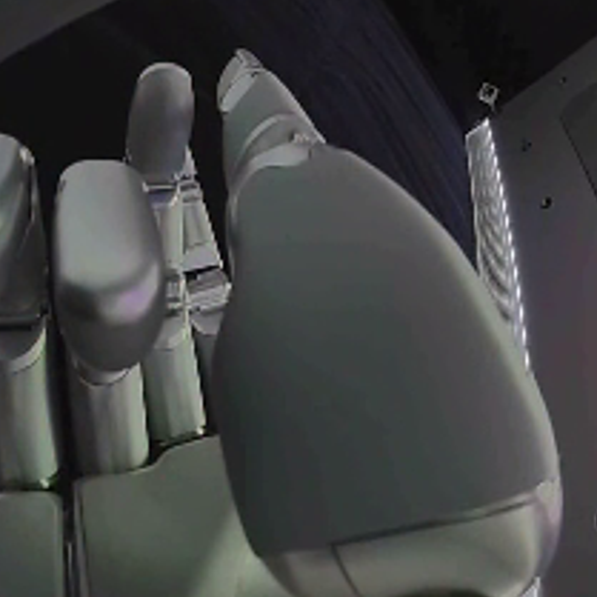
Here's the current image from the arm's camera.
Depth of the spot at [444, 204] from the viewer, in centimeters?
188.8 cm.
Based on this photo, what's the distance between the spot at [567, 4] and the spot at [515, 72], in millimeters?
557 mm.
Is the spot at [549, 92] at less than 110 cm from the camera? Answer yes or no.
No.
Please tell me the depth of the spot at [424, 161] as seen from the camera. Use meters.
1.857 m.
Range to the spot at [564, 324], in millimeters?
1403 mm.
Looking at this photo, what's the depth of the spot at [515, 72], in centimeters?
230.3 cm.
